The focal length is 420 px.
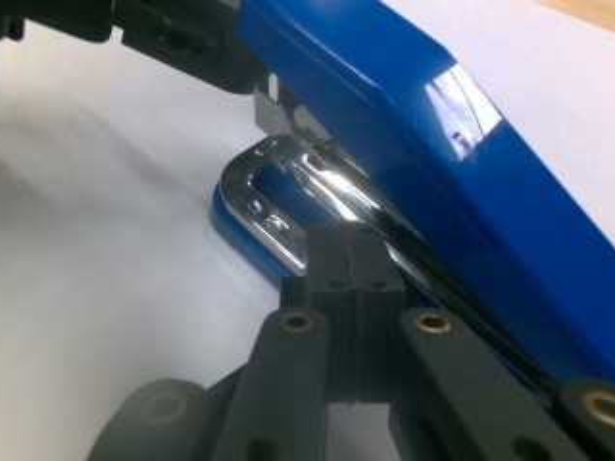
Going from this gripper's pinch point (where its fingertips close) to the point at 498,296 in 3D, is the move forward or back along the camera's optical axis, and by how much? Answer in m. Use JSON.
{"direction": "back", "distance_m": 0.029}

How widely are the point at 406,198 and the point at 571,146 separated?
0.122 m

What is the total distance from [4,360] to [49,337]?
0.011m

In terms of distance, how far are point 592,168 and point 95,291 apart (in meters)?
0.177

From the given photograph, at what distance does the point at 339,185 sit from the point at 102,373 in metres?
0.078

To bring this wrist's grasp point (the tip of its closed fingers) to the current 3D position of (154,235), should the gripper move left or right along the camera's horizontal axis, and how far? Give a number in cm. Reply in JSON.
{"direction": "left", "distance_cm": 5.6}

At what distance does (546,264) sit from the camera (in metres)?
0.078

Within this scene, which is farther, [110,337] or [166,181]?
[166,181]

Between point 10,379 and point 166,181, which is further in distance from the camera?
point 166,181

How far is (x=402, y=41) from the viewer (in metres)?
0.077

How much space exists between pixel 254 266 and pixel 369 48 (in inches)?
2.85

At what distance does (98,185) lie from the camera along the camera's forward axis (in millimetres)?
145

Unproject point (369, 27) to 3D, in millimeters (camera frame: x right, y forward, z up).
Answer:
(12, 78, 38)

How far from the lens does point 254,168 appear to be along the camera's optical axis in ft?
0.420

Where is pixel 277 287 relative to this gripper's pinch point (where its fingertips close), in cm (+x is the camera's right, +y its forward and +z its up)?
(-1.6, 0.9, -1.0)

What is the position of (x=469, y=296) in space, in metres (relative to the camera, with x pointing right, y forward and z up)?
(0.036, 0.094, -0.015)

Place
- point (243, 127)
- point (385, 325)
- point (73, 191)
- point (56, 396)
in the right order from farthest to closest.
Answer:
point (243, 127) > point (73, 191) > point (56, 396) > point (385, 325)

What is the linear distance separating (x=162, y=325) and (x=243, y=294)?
24 mm

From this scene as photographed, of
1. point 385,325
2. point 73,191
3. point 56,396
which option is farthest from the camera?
point 73,191

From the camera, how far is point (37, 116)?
166 millimetres

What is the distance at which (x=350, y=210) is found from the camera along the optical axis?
0.340 ft

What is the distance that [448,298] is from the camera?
0.312ft

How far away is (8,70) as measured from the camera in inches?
7.25

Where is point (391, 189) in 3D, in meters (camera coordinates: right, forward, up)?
(0.016, 0.081, 0.008)

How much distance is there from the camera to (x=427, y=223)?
0.079 metres

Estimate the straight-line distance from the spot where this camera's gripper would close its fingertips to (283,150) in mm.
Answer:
33
